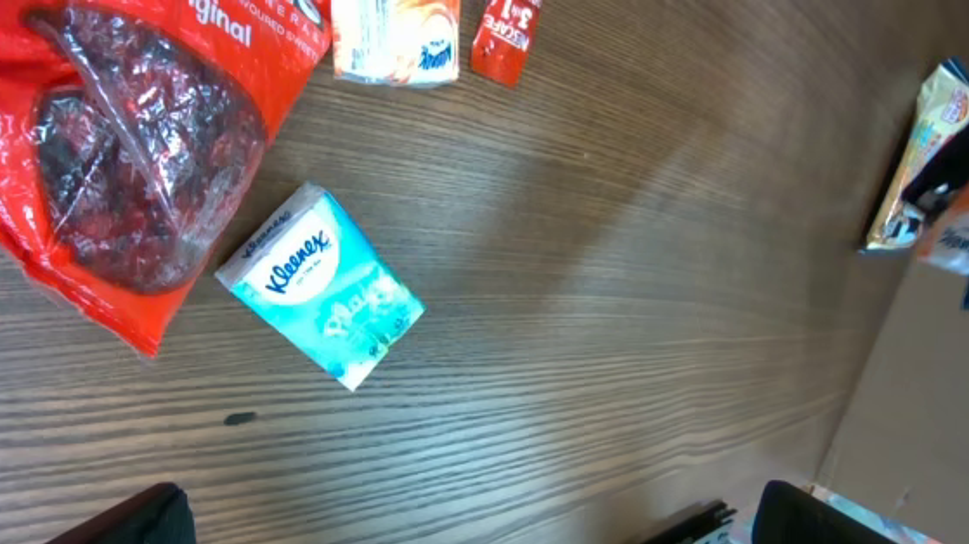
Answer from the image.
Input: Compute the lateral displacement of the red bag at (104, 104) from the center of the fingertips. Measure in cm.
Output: left by 9.0 centimetres
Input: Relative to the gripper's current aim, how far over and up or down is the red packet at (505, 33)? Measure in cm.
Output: right by 1.5 centimetres / up by 7.5 centimetres
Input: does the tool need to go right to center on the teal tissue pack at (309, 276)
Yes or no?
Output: no
